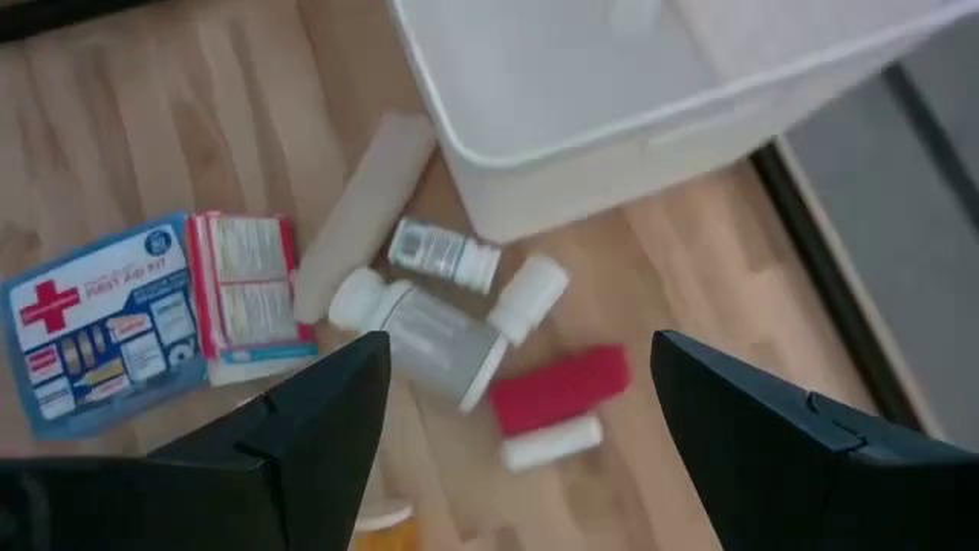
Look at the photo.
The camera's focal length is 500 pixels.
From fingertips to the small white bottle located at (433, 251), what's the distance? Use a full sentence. Right now, the small white bottle located at (433, 251) is 282 millimeters from the gripper tips.
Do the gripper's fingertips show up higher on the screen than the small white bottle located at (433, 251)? No.
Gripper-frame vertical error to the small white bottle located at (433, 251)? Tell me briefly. Shift 62 millimeters down.
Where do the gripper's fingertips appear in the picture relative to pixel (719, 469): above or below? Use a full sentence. In the picture, the gripper's fingertips are above pixel (719, 469).
